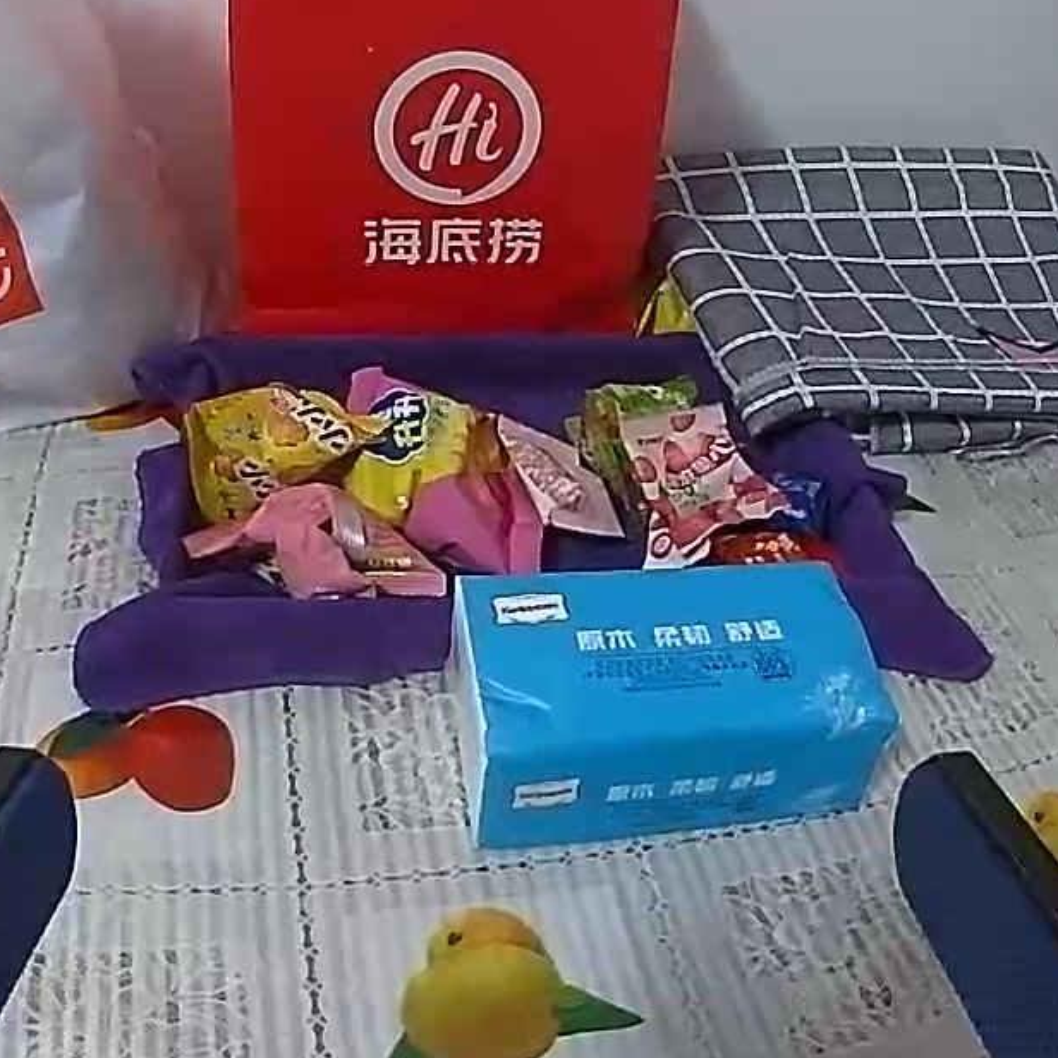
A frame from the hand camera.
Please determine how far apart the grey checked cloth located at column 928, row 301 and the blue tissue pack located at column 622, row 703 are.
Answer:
That's roughly 41.1 cm.
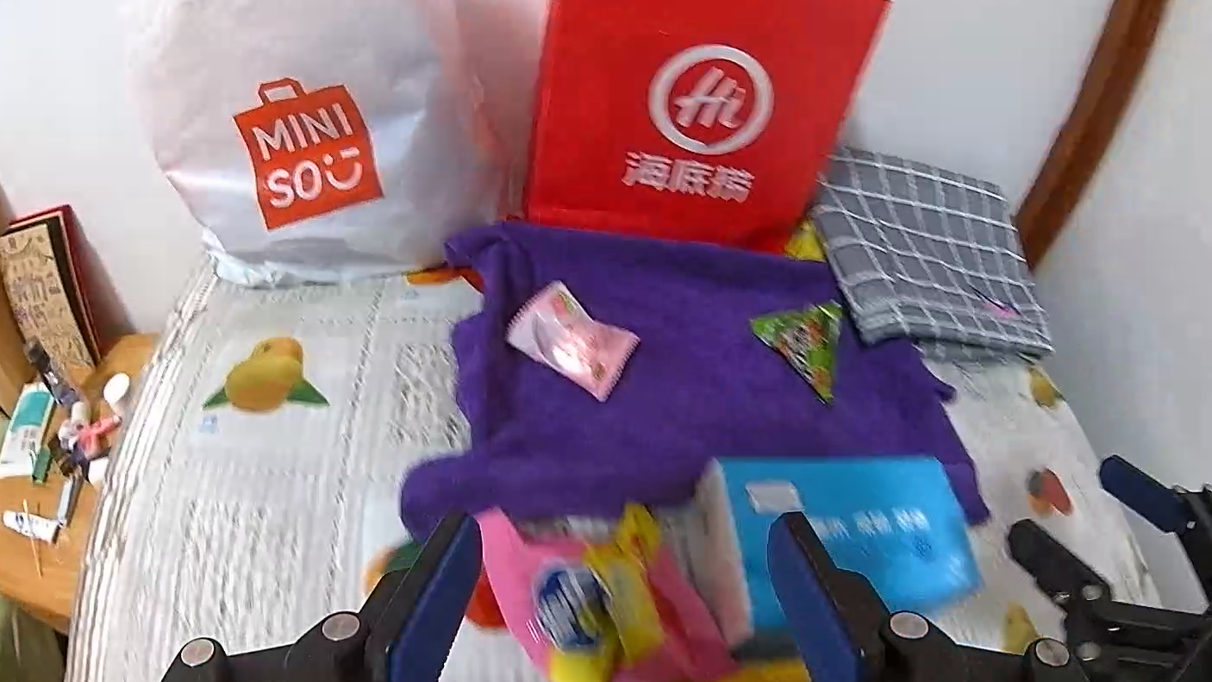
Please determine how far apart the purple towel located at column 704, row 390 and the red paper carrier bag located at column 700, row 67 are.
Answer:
That's roughly 21.8 cm.
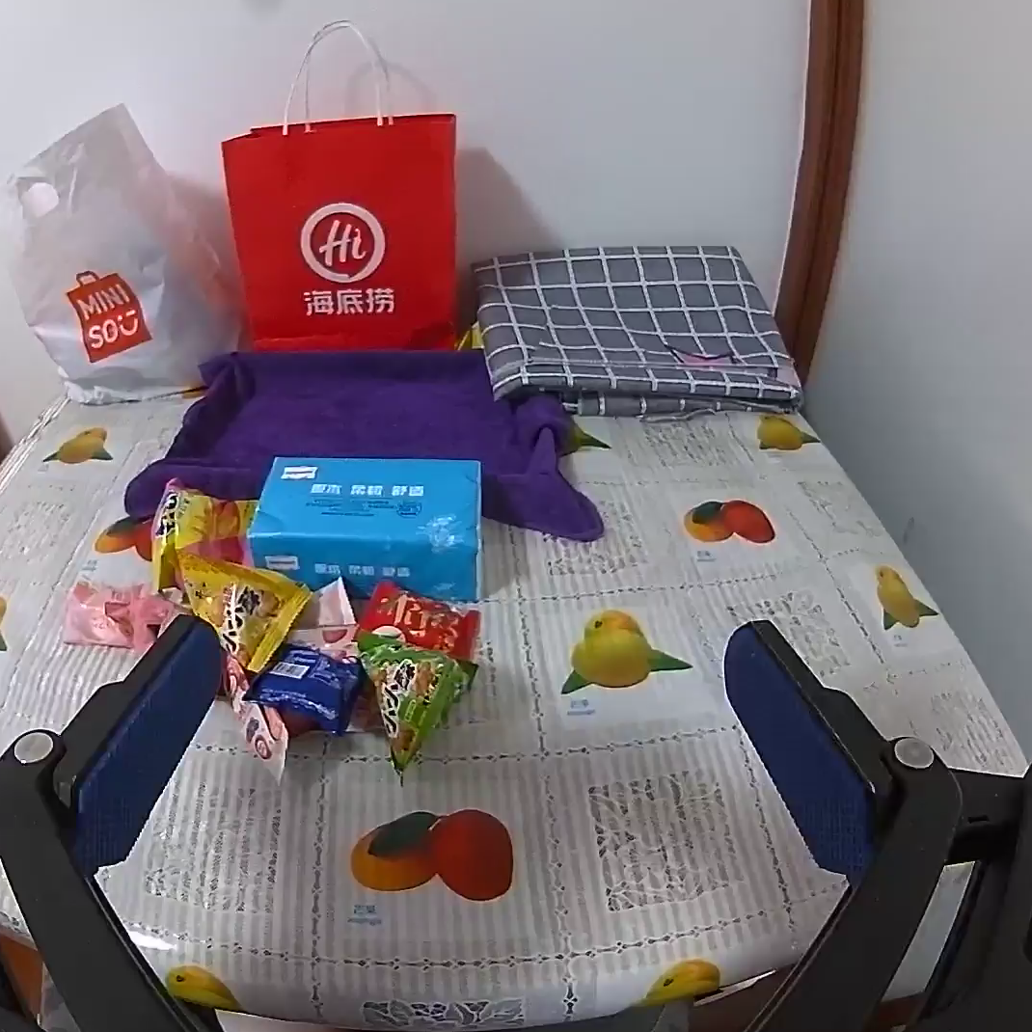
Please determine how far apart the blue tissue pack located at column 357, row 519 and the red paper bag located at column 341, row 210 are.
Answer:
That's roughly 32.0 cm.
